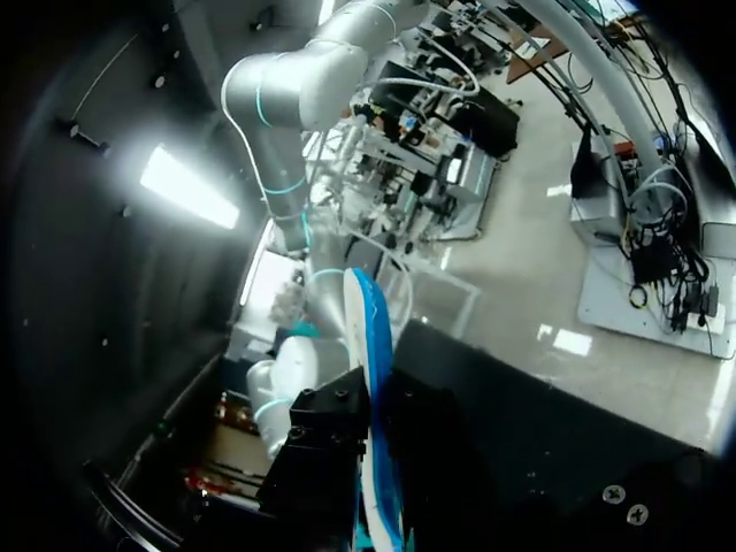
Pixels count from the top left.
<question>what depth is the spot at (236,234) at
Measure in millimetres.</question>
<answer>4527 mm.</answer>
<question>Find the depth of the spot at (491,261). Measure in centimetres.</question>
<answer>149.6 cm.</answer>
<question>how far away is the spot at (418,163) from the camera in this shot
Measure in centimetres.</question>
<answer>189.5 cm.</answer>
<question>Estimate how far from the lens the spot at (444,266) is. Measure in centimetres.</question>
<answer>206.8 cm.</answer>
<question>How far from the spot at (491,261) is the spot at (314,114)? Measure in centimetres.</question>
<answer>152.4 cm.</answer>
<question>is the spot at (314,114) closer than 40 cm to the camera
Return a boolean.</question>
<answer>True</answer>
